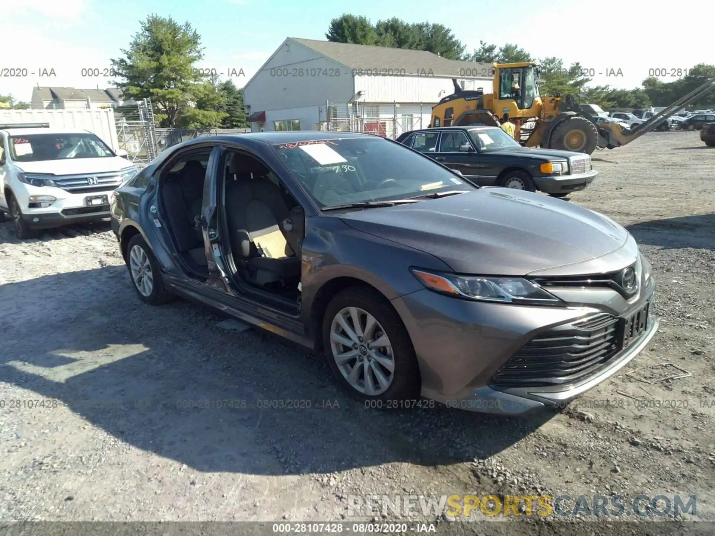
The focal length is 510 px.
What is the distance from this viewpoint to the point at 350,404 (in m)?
3.30

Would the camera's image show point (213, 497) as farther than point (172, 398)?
No

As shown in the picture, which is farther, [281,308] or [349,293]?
[281,308]

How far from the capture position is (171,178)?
5.05 metres

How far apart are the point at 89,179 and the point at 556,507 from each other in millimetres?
8984

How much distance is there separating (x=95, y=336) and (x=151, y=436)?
6.35ft

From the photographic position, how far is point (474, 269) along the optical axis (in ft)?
8.62

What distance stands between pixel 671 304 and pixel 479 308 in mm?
3015

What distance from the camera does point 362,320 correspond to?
10.0 feet

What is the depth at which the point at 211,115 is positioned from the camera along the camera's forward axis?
40.3m

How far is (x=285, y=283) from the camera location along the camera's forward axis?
4.15 meters

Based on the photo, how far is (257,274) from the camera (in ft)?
13.9

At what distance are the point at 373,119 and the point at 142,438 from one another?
30382 millimetres

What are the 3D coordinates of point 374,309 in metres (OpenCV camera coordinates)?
(0.09, 0.24, 2.90)

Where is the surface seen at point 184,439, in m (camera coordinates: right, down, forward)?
(-1.03, 1.02, 3.05)

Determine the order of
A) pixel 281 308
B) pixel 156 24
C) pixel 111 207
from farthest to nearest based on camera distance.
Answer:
1. pixel 156 24
2. pixel 111 207
3. pixel 281 308

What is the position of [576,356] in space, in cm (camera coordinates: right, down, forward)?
(112, 45, 261)

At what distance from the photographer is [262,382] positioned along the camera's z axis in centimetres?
364

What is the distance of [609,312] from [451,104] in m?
17.9

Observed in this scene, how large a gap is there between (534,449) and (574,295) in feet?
2.87

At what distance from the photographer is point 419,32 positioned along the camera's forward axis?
205 ft

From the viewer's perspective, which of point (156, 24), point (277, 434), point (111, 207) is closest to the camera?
point (277, 434)

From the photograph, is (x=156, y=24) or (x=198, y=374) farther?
(x=156, y=24)
